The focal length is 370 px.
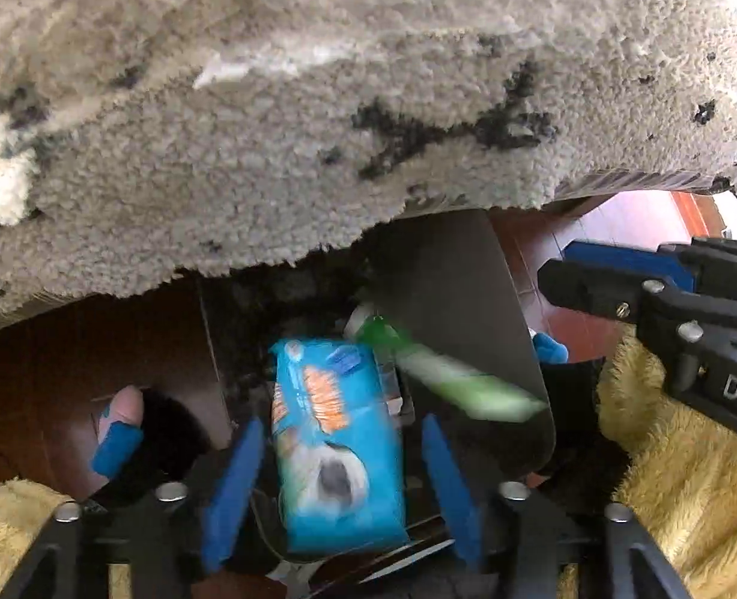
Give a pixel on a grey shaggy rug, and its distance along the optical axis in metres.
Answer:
(285,121), 0.096 metres

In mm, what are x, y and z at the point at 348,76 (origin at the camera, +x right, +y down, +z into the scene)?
(-5, -62, 89)

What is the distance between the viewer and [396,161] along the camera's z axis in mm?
138

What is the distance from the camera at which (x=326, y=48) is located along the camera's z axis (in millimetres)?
79

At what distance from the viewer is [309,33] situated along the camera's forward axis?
7.3cm

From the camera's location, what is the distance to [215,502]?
6.8 centimetres

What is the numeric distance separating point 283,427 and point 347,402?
3.1cm

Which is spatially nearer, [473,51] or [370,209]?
[473,51]

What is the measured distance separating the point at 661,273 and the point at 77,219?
20.6cm

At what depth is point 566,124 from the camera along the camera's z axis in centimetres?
13.5

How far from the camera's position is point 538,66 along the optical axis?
102mm

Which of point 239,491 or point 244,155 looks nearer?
point 239,491

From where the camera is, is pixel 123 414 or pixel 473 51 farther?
pixel 123 414

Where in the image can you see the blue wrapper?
[336, 439]

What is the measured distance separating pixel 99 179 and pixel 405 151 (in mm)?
106

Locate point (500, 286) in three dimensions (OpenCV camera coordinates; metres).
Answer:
(0.090, -0.010, 0.242)

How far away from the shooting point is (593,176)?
0.198 m

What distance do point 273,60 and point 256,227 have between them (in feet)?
0.230

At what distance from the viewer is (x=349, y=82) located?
0.091m

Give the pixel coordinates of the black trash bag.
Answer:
[290,298]
